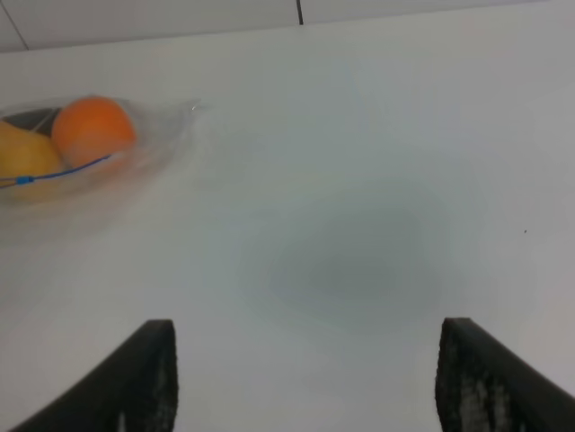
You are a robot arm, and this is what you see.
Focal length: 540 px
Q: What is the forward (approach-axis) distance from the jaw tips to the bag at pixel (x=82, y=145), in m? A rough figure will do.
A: 0.38 m.
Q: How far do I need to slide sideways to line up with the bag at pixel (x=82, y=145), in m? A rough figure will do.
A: Left by 0.19 m.
